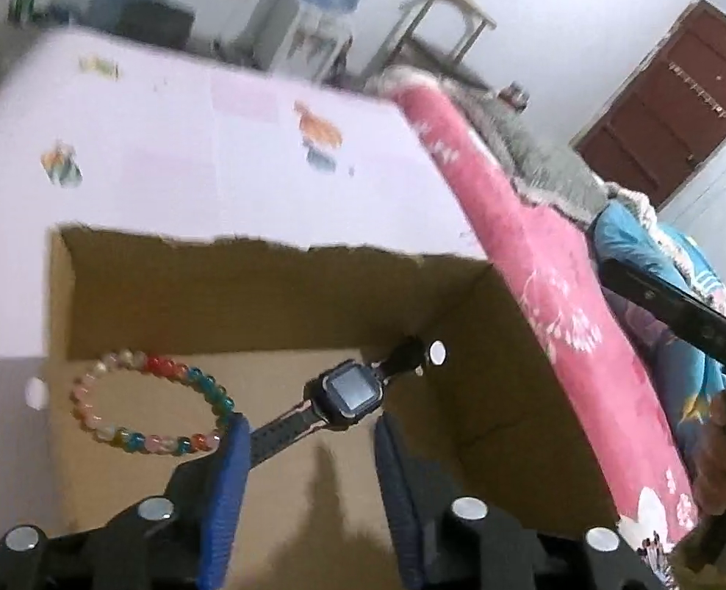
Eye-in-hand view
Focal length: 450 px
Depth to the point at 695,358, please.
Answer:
About 59.7 cm
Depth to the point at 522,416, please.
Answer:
About 30.9 cm
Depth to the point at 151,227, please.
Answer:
About 32.9 cm
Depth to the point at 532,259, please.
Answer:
About 58.5 cm
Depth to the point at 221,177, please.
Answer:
About 41.1 cm
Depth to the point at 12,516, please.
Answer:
About 16.0 cm
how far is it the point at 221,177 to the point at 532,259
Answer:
About 41.1 cm
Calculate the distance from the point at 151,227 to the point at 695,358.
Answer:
About 78.9 cm
